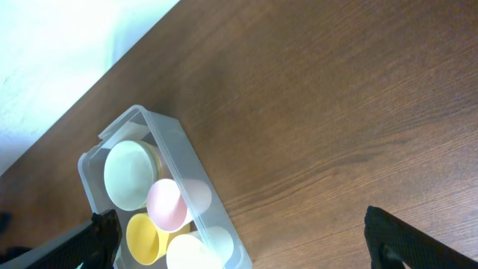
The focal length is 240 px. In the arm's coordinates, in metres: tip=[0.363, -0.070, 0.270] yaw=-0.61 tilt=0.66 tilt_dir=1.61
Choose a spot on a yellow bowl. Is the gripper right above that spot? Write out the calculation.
Yellow bowl: at (148, 240)
Spot straight below the gripper: (321, 172)
Error right in the image: about -0.254 m
Error up in the image: about -0.110 m
Image right, in the arm's axes = (cos(yaw), sin(yaw)) = (cos(-0.61), sin(-0.61)) = (0.820, -0.573)
Image up, in the arm's axes = (-sin(yaw), cos(yaw)) = (0.573, 0.820)
Move = error right * image right + error up * image up = -0.254 * (0.820, -0.573) + (-0.110) * (0.573, 0.820) = (-0.271, 0.055) m
Goal = tip + move = (0.363, -0.070) + (-0.271, 0.055) = (0.092, -0.015) m
Distance to move = sqrt((-0.271)^2 + 0.055^2) = 0.277 m
Lined up (within 0.02 m)? 0.277 >= 0.02, so no
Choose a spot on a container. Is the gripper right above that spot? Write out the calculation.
Container: at (138, 122)
Spot straight below the gripper: (321, 172)
Error right in the image: about -0.289 m
Error up in the image: about 0.080 m
Image right, in the arm's axes = (cos(yaw), sin(yaw)) = (cos(-0.61), sin(-0.61)) = (0.820, -0.573)
Image up, in the arm's axes = (-sin(yaw), cos(yaw)) = (0.573, 0.820)
Move = error right * image right + error up * image up = -0.289 * (0.820, -0.573) + 0.080 * (0.573, 0.820) = (-0.191, 0.231) m
Goal = tip + move = (0.363, -0.070) + (-0.191, 0.231) = (0.172, 0.161) m
Distance to move = sqrt((-0.191)^2 + 0.231^2) = 0.300 m
Lined up (within 0.02 m)? 0.300 >= 0.02, so no
